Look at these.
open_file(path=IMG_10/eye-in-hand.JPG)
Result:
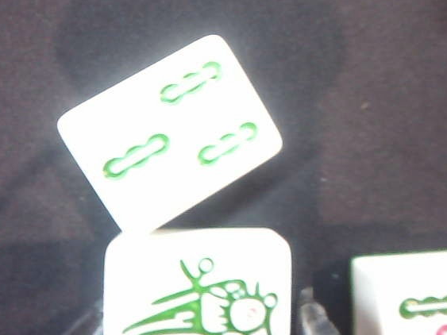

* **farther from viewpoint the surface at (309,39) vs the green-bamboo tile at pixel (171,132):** surface at (309,39)
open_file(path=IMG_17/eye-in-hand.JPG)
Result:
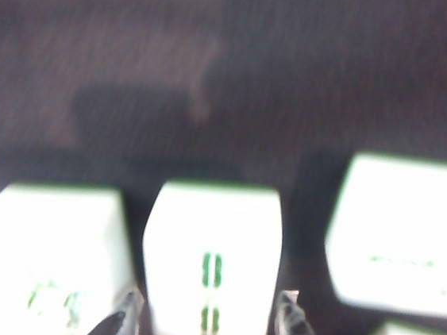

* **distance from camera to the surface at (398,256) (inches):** 3.3
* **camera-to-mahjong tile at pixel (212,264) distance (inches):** 3.5
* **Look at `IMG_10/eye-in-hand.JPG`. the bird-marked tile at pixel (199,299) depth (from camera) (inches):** 3.3
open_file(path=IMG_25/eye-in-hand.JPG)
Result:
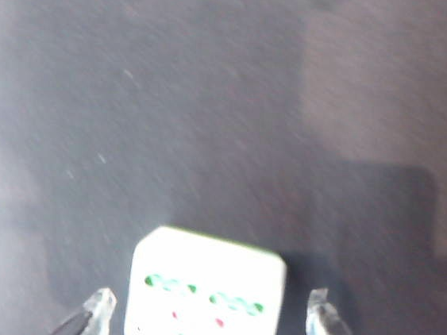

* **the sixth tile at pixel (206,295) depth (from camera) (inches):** 4.3
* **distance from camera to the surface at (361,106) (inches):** 4.3
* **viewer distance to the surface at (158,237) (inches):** 4.7
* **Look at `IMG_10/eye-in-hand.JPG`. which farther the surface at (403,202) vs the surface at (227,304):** surface at (403,202)
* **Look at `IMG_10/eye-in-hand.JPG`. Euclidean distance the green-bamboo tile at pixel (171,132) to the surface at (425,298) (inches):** 3.0
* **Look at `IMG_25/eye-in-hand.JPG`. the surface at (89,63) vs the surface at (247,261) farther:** surface at (89,63)
